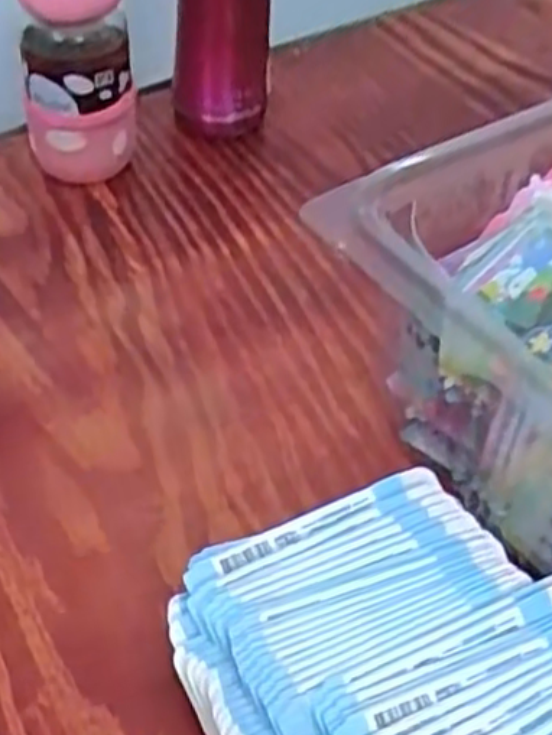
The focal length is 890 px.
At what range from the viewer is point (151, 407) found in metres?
0.51

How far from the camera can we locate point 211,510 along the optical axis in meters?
0.45

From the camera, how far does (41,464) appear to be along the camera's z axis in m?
0.46

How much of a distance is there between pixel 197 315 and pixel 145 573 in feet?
0.65

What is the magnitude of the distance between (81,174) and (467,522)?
386 millimetres

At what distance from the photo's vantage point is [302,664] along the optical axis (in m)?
0.35

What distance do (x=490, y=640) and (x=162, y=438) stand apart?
214 mm

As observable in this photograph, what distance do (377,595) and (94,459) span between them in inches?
7.12

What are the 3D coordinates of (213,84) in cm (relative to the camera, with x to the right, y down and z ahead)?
(-5.0, -20.6, 71.6)

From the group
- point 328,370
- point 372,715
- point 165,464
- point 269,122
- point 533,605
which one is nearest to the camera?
point 372,715

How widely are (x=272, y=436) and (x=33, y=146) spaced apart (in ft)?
0.96

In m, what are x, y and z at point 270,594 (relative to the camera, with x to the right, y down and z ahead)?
(-0.001, 0.097, 0.375)

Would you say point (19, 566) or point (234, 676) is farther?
point (19, 566)

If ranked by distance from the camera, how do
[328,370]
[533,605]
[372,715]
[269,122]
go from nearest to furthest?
[372,715] < [533,605] < [328,370] < [269,122]

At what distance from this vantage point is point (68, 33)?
588mm

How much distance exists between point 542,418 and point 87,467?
229 millimetres

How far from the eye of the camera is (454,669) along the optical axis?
1.146 feet

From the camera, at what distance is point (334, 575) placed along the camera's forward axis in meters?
0.39

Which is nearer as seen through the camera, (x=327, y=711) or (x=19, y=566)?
(x=327, y=711)

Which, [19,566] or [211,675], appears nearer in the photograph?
[211,675]

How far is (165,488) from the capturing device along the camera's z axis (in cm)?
46.1

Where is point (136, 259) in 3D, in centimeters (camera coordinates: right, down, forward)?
(-9.5, -7.1, 61.5)

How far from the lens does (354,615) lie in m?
0.37
